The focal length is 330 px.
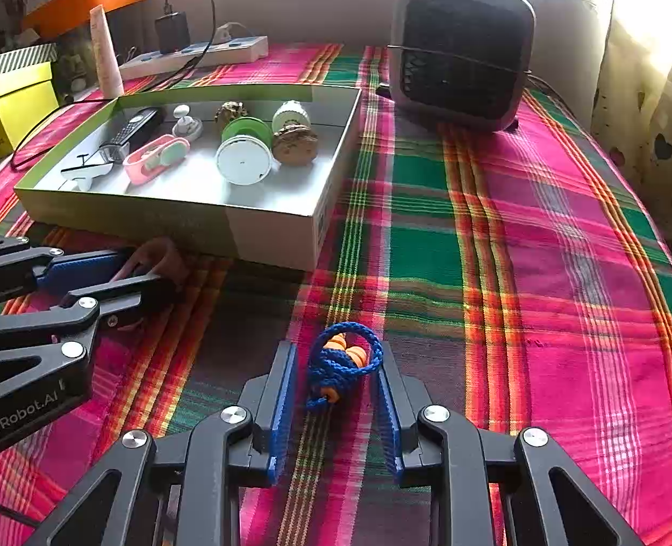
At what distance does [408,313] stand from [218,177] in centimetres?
14.7

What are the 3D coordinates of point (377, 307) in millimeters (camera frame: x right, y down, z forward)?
(18, 15, 143)

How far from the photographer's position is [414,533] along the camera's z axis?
8.6 centimetres

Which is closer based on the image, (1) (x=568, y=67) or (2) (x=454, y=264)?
(2) (x=454, y=264)

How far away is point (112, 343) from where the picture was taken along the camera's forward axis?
12.7 cm

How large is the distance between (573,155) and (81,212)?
410mm

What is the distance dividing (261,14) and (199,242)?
56.9cm

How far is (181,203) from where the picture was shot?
132mm

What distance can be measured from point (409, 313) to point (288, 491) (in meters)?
0.09

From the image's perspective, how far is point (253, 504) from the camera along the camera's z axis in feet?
0.30

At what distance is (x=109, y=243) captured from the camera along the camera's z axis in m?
0.16

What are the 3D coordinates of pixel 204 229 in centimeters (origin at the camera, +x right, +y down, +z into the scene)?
(-6.1, -2.0, 14.4)

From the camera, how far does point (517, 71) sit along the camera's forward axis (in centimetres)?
19.4

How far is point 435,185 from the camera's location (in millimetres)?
200

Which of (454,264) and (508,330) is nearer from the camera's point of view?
(508,330)

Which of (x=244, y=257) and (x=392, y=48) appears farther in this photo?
(x=392, y=48)

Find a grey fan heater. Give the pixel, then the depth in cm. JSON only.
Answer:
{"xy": [462, 51], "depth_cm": 19.9}

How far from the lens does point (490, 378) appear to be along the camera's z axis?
0.12 m
